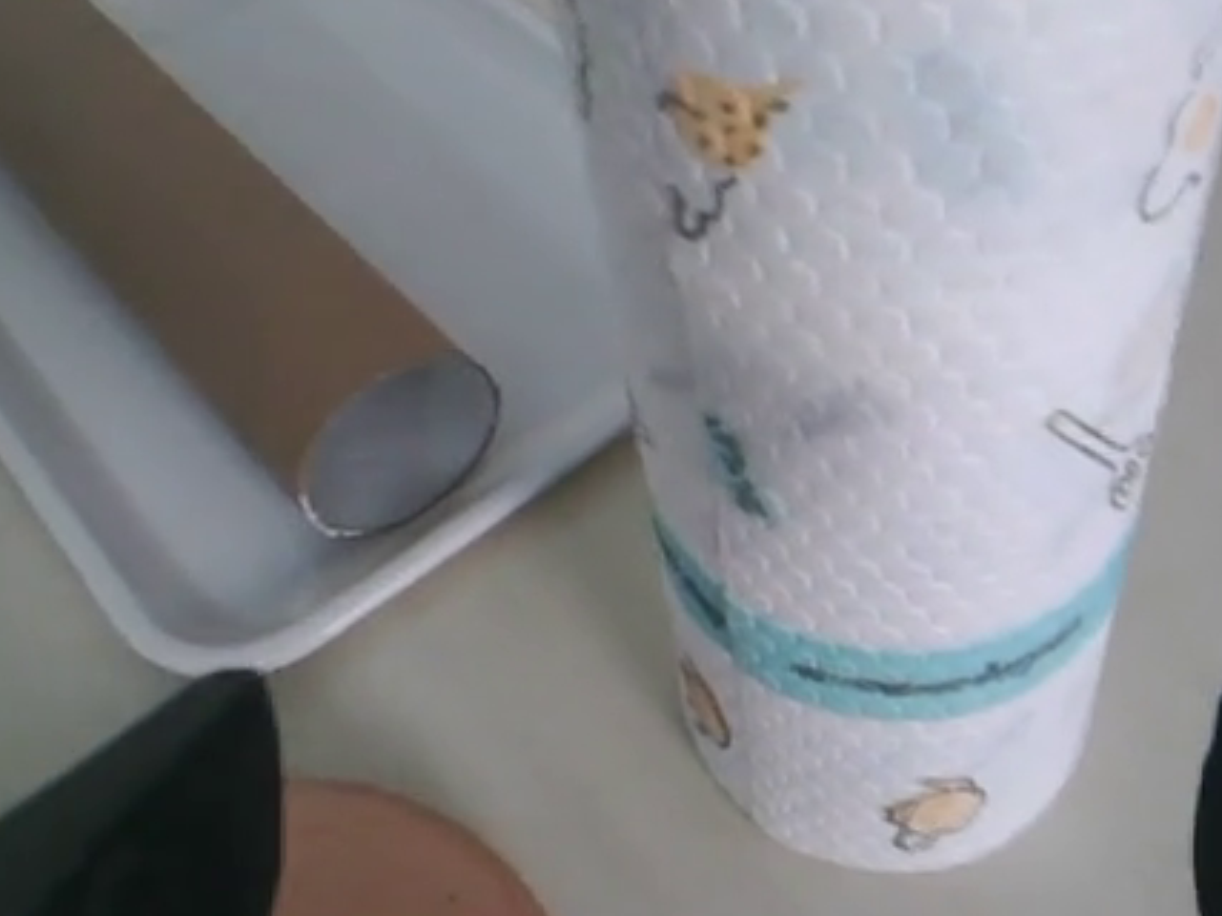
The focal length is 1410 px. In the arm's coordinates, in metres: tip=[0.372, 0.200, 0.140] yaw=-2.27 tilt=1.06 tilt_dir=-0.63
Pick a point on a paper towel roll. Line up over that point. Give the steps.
Paper towel roll: pixel (905, 24)
Where the gripper would land: below the picture
Offset right in the picture: about 0.017 m
Offset up in the picture: about 0.060 m
Picture right, in the arm's axes = (cos(yaw), sin(yaw)) = (cos(-2.27), sin(-2.27)) = (-0.644, -0.765)
Picture up, in the arm's axes = (-sin(yaw), cos(yaw)) = (0.765, -0.644)
Move = offset right * picture right + offset up * picture up = 0.017 * (-0.644, -0.765) + 0.060 * (0.765, -0.644) = (0.035, -0.052) m
New position = tip + move = (0.372, 0.200) + (0.035, -0.052) = (0.407, 0.148) m
Distance to move = sqrt(0.035^2 + (-0.052)^2) = 0.063 m
Lined up before moving (within 0.02 m)? 0.063 >= 0.02, so no
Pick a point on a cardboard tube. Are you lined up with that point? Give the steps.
Cardboard tube: pixel (370, 413)
Where the gripper would land: below the picture
Offset right in the picture: about -0.095 m
Offset up in the picture: about 0.142 m
Picture right, in the arm's axes = (cos(yaw), sin(yaw)) = (cos(-2.27), sin(-2.27)) = (-0.644, -0.765)
Picture up, in the arm's axes = (-sin(yaw), cos(yaw)) = (0.765, -0.644)
Move = offset right * picture right + offset up * picture up = -0.095 * (-0.644, -0.765) + 0.142 * (0.765, -0.644) = (0.170, -0.019) m
New position = tip + move = (0.372, 0.200) + (0.170, -0.019) = (0.542, 0.181) m
Distance to move = sqrt(0.170^2 + (-0.019)^2) = 0.171 m
Lined up (within 0.02 m)? 0.171 >= 0.02, so no
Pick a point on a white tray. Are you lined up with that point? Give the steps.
White tray: pixel (370, 67)
Where the gripper would land: below the picture
Offset right in the picture: about -0.138 m
Offset up in the picture: about 0.318 m
Picture right, in the arm's axes = (cos(yaw), sin(yaw)) = (cos(-2.27), sin(-2.27)) = (-0.644, -0.765)
Picture up, in the arm's axes = (-sin(yaw), cos(yaw)) = (0.765, -0.644)
Move = offset right * picture right + offset up * picture up = -0.138 * (-0.644, -0.765) + 0.318 * (0.765, -0.644) = (0.332, -0.099) m
New position = tip + move = (0.372, 0.200) + (0.332, -0.099) = (0.704, 0.101) m
Distance to move = sqrt(0.332^2 + (-0.099)^2) = 0.346 m
Lined up (within 0.02 m)? 0.346 >= 0.02, so no
